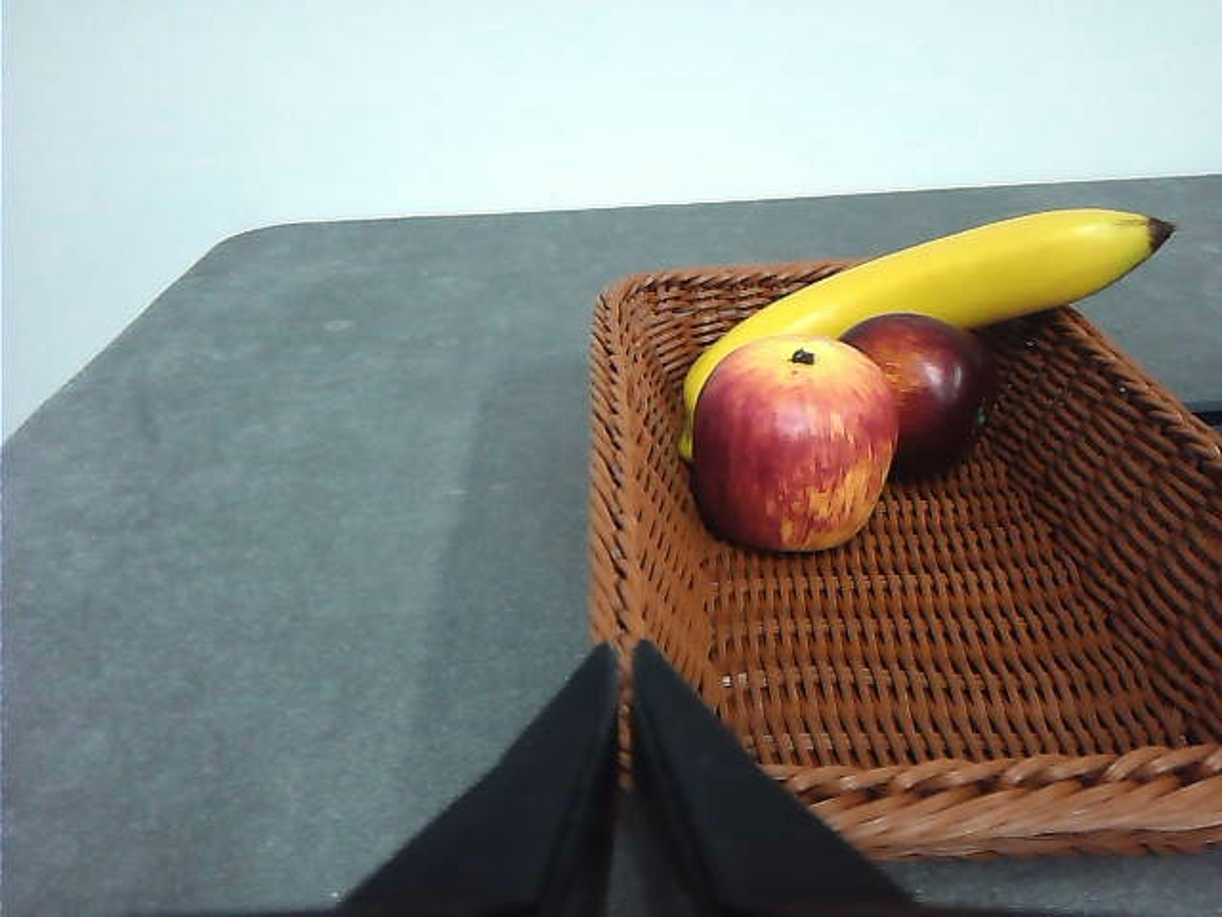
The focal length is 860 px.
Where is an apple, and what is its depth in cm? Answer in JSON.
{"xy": [795, 425], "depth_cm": 27.6}
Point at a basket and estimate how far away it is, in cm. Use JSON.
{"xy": [986, 677], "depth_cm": 26.5}
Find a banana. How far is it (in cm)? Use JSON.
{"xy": [995, 272], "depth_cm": 33.9}
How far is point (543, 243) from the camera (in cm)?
64.2
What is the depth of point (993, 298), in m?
0.345
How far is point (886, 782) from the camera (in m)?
0.183
